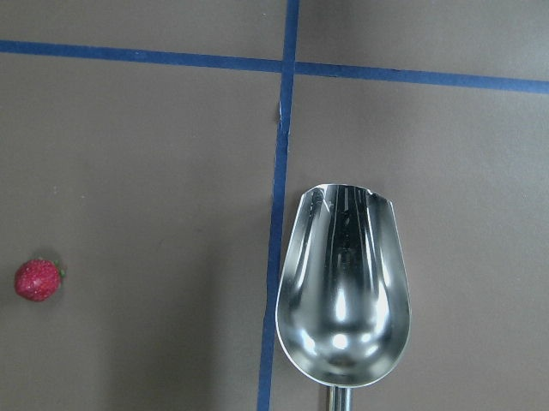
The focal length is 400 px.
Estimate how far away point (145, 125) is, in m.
0.322
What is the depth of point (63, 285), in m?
0.320
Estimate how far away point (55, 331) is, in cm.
32.0
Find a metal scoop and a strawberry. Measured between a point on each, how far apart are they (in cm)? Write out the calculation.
Metal scoop: at (344, 290), depth ~ 30.3 cm
Strawberry: at (38, 280), depth ~ 29.6 cm
Gap across the image ~ 23.0 cm
Depth gap = 30.3 - 29.6 = 0.7 cm
Total distance = sqrt(gap across the image**2 + depth gap**2) = sqrt(23.0**2 + 0.7**2) = 23.0 cm
